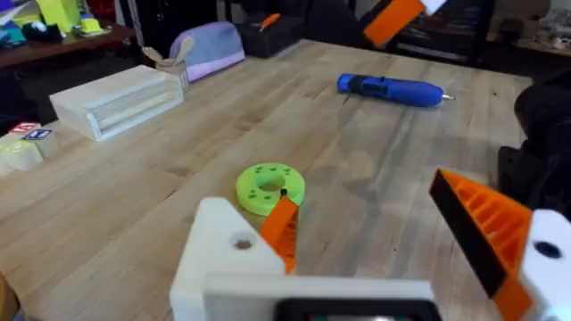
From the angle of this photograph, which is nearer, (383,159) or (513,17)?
(383,159)

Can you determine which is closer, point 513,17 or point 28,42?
point 28,42

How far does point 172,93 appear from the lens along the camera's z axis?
0.638 metres

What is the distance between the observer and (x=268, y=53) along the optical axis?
88.0 centimetres

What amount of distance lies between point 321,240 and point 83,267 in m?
0.258

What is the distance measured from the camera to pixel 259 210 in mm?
399

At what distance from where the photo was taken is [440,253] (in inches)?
14.30

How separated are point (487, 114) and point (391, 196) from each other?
34.8 centimetres

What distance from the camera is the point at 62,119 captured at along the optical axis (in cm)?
56.8

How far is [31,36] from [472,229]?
5.842ft

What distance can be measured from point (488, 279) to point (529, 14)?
214.3cm

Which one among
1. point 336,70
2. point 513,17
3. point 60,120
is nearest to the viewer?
point 60,120

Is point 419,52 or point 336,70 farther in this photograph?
point 419,52

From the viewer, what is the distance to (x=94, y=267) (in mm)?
342

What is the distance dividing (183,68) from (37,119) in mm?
1170

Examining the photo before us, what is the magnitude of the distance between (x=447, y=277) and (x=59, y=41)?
166.5cm

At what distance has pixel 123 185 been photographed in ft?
1.478

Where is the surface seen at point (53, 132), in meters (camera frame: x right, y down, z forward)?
(-0.357, -0.049, 0.506)

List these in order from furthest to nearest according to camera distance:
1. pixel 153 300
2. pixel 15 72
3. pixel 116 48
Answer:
pixel 116 48, pixel 15 72, pixel 153 300

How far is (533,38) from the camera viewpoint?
1720mm

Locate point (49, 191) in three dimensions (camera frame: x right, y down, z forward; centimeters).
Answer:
(-31.6, 3.7, 43.9)

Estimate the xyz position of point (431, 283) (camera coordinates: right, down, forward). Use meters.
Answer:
(0.152, 0.123, 0.333)

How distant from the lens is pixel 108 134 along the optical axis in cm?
54.4
